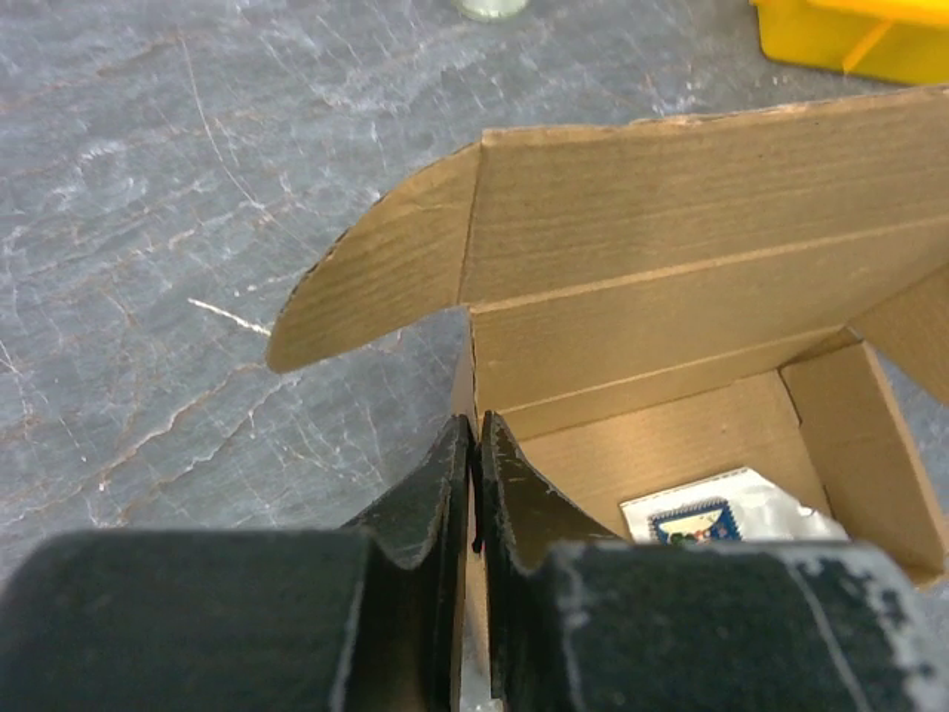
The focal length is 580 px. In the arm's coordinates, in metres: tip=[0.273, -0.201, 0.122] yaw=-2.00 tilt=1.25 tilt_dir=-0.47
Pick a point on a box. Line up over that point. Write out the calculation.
Box: at (673, 282)
Going straight down, the gripper lands at: (443, 496)
Error right in the picture ≈ 0.048 m
Error up in the picture ≈ 0.035 m
Picture right, in the arm's axes = (cos(yaw), sin(yaw)) = (cos(-2.00), sin(-2.00)) = (-0.416, -0.909)
Picture up, in the arm's axes = (-sin(yaw), cos(yaw)) = (0.909, -0.416)
Move = error right × picture right + error up × picture up = 0.048 × (-0.416, -0.909) + 0.035 × (0.909, -0.416) = (0.012, -0.058) m
New position = tip + move = (0.273, -0.201) + (0.012, -0.058) = (0.285, -0.259) m
Length of the move = √(0.012² + (-0.058)²) = 0.059 m
Lined up to begin with (within 0.02 m)? 0.059 ≥ 0.02, so no
